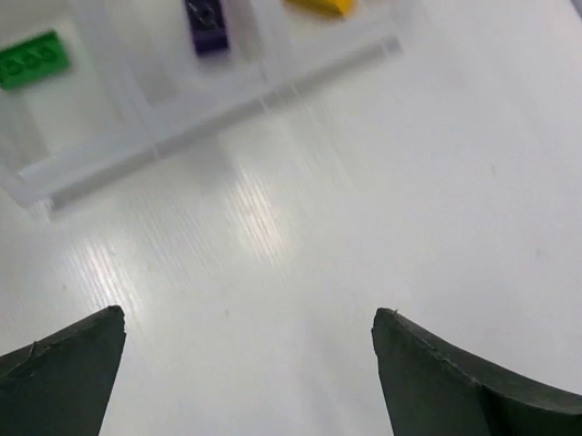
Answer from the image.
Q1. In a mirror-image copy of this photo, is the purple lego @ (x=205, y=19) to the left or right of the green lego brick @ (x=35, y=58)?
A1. left

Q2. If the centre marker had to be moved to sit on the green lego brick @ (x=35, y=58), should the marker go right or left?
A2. left

